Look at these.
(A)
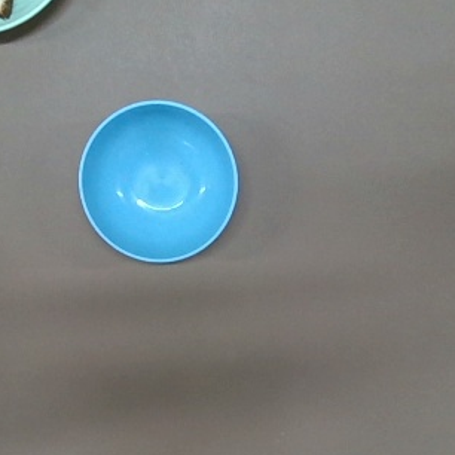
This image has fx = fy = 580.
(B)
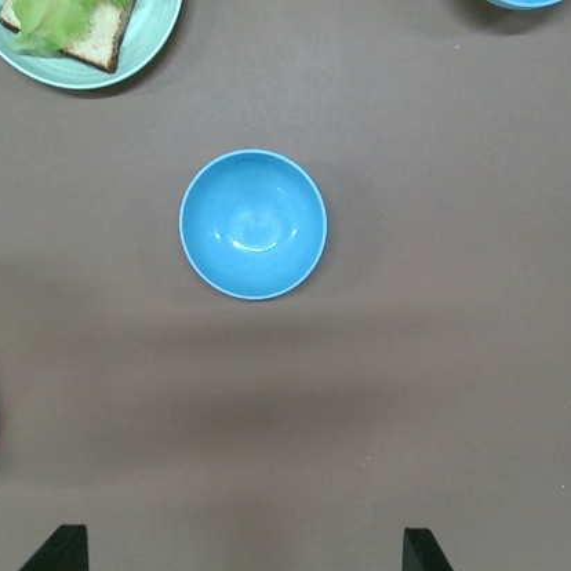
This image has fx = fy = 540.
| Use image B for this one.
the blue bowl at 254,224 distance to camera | 528 mm. |
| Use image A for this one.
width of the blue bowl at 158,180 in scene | 136 mm. |
